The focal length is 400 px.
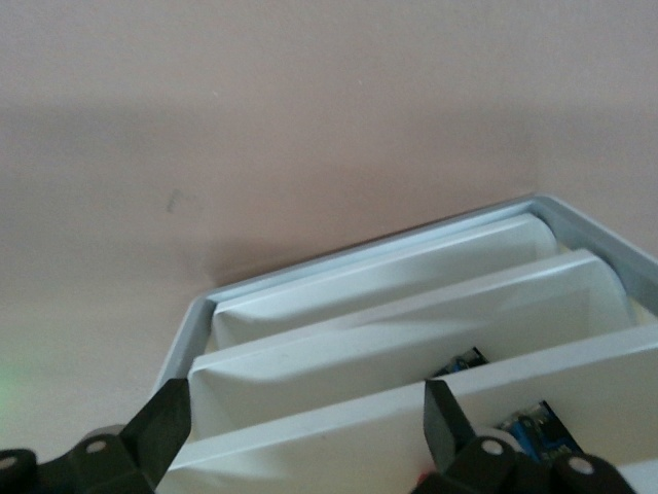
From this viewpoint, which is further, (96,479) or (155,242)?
(155,242)

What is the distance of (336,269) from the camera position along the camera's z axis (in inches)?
11.99

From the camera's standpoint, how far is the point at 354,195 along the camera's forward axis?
29.5 cm

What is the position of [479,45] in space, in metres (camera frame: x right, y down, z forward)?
(0.093, -0.129, 0.249)

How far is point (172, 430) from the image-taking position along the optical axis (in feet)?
0.44

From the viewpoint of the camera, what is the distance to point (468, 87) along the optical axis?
26.1 centimetres

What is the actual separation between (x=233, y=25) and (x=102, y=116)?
4.20 inches

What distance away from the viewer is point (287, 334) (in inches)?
9.66

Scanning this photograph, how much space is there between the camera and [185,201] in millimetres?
292

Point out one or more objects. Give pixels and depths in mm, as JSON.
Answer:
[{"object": "cream drawer fronts", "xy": [411, 329], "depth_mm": 241}]

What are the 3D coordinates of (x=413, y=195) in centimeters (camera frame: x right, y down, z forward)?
(6.1, -4.2, 29.6)

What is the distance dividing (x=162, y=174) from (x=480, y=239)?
0.760 ft

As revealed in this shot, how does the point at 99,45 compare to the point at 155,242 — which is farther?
the point at 155,242

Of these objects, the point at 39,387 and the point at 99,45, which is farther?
the point at 39,387

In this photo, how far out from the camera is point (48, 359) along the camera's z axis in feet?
1.18

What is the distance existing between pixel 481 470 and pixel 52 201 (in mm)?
321

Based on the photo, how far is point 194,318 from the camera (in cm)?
29.2

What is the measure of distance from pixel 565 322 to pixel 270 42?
252mm
